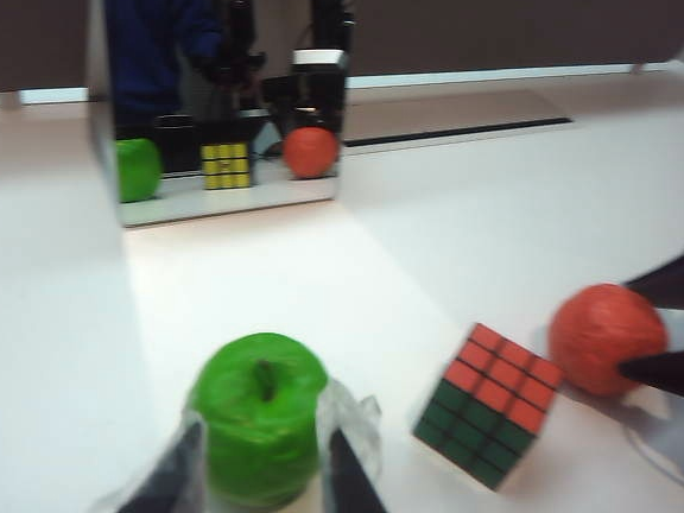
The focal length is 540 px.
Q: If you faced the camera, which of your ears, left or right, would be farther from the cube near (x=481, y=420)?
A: Right.
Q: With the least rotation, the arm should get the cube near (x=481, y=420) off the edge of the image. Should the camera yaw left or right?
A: Left.
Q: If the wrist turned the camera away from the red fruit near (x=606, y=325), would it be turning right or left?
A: Left.
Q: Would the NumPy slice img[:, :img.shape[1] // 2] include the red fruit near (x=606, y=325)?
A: No.
